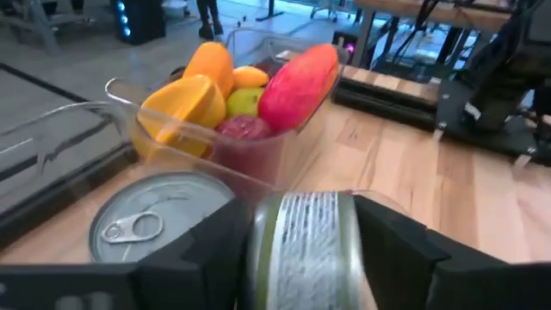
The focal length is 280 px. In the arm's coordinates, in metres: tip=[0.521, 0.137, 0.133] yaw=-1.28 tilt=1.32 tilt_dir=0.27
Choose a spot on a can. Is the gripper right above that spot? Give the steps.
Can: pixel (300, 245)
Where the gripper would land: below the picture
Gap right in the picture ~ -0.004 m
Gap up in the picture ~ -0.029 m, after correcting for the viewing angle (in raw pixels, the point is above the landing spot)
Picture right, in the arm's axes = (cos(yaw), sin(yaw)) = (cos(-1.28), sin(-1.28)) = (0.287, -0.958)
Picture up, in the arm's axes = (-sin(yaw), cos(yaw)) = (0.958, 0.287)
Move = gap right * picture right + gap up * picture up = -0.004 * (0.287, -0.958) + (-0.029) * (0.958, 0.287) = (-0.029, -0.004) m
New position = tip + move = (0.521, 0.137) + (-0.029, -0.004) = (0.492, 0.133) m
Length of the move = sqrt((-0.029)**2 + (-0.004)**2) = 0.029 m
Lined up (within 0.02 m)? 0.029 >= 0.02, so no
